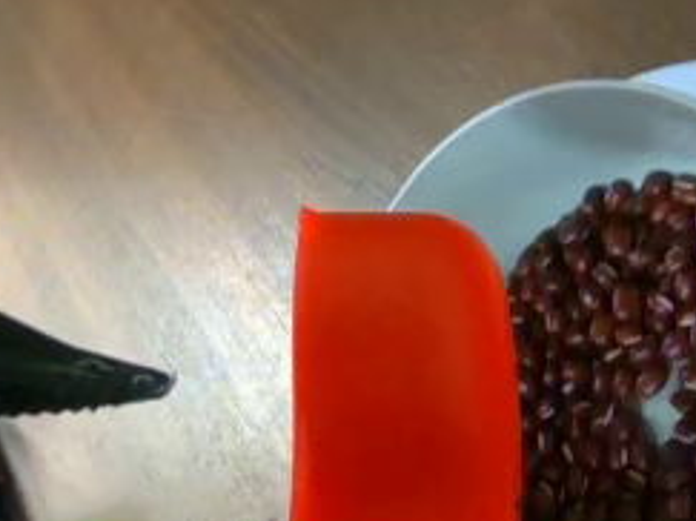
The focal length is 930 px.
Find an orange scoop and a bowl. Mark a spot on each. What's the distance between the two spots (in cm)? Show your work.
Orange scoop: at (408, 364), depth ≈ 9.6 cm
Bowl: at (580, 135), depth ≈ 20.5 cm
Difference in the image plane ≈ 6.2 cm
Depth difference = 20.5 - 9.6 = 10.9 cm
Straight-line distance = √(difference in the image plane² + depth difference²) = √(6.2² + 10.9²) = 12.5 cm
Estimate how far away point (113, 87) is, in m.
0.523
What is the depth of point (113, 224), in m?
0.508
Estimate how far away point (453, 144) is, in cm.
20.8
